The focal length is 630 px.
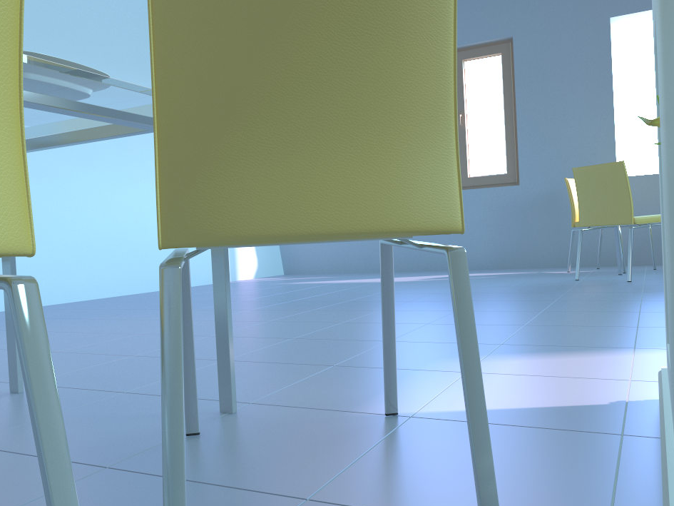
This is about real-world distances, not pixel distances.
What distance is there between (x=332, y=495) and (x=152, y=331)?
1874 mm

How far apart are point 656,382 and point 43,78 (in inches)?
50.1

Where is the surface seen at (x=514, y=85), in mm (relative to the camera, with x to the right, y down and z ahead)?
(1529, -1443, 5453)

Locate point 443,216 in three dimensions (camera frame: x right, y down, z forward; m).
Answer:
(0.13, -0.04, 0.75)

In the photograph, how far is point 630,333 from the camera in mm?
1926

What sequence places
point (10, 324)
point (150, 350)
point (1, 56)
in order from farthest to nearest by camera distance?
point (150, 350), point (10, 324), point (1, 56)

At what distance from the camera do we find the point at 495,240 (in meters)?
5.51

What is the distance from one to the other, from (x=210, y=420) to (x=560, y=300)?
211 cm

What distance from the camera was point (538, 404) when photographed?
3.94ft

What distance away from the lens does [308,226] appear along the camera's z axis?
0.71 m

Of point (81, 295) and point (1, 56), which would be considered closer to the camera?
point (1, 56)

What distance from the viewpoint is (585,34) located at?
16.8ft

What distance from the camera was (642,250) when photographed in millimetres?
4998

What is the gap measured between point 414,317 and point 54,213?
9.09ft

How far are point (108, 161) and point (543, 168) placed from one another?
3466 millimetres

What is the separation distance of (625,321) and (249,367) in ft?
4.31

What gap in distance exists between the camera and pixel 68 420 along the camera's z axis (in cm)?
126

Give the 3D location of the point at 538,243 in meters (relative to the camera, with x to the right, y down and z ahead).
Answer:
(1.70, -0.08, 5.35)

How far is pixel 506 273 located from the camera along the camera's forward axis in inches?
193

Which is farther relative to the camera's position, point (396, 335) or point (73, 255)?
point (73, 255)

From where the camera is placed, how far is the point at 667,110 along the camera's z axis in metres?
0.52

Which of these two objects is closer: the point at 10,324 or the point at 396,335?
the point at 10,324

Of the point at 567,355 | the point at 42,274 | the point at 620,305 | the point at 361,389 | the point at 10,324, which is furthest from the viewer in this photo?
the point at 42,274
